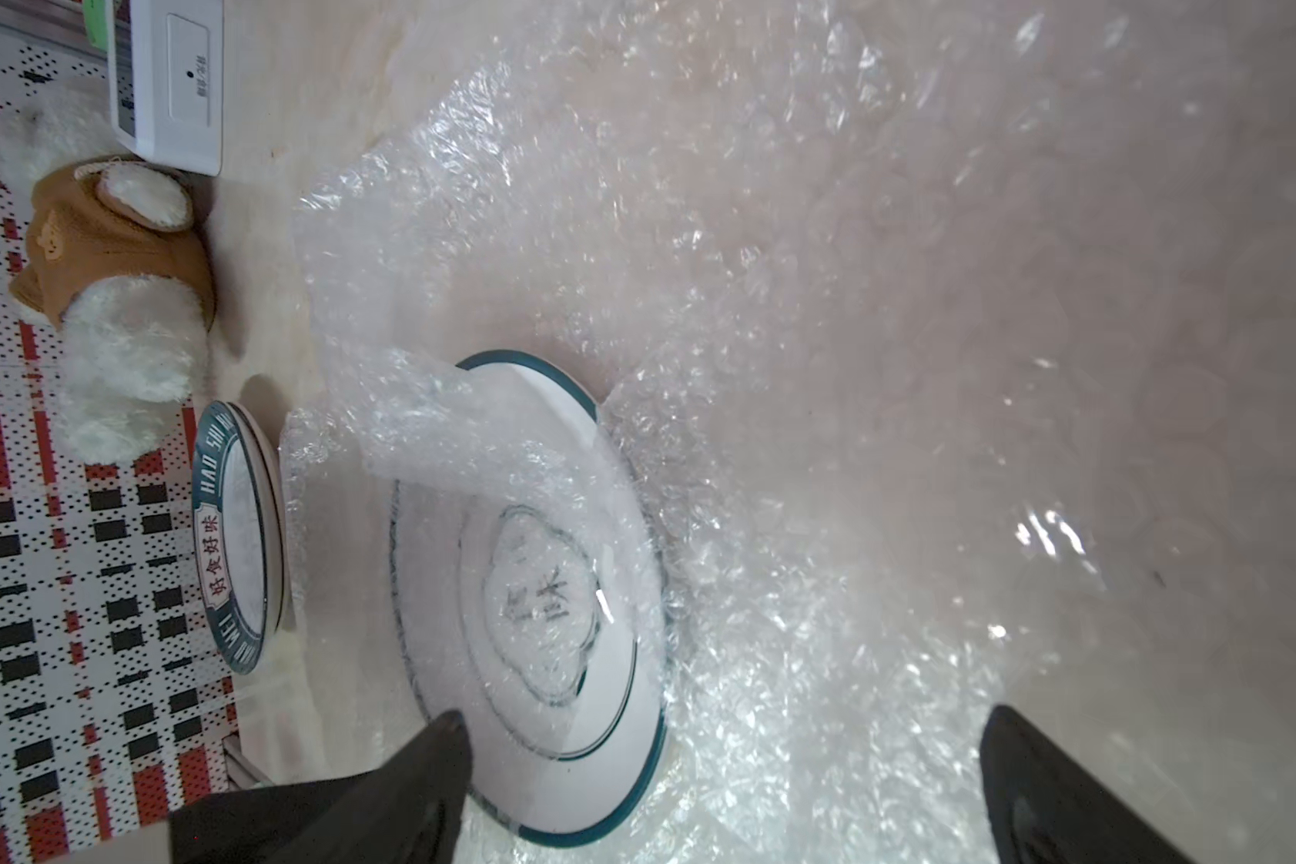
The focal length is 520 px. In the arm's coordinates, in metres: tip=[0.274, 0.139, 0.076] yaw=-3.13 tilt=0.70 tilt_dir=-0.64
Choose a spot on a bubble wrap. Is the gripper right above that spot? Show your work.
Bubble wrap: pixel (984, 285)
Spot straight below the gripper: (839, 633)
Offset right in the picture: about 0.034 m
Offset up in the picture: about 0.087 m
Picture right, in the arm's axes = (cos(yaw), sin(yaw)) = (cos(-3.13), sin(-3.13)) = (-1.000, -0.012)
Picture up, in the arm's axes = (-sin(yaw), cos(yaw)) = (0.012, -1.000)
Move = offset right * picture right + offset up * picture up = 0.034 * (-1.000, -0.012) + 0.087 * (0.012, -1.000) = (-0.033, -0.087) m
New position = tip + move = (0.274, 0.139) + (-0.033, -0.087) = (0.241, 0.052) m
Distance to move = sqrt((-0.033)^2 + (-0.087)^2) = 0.093 m
Lined up (within 0.02 m)? 0.093 >= 0.02, so no
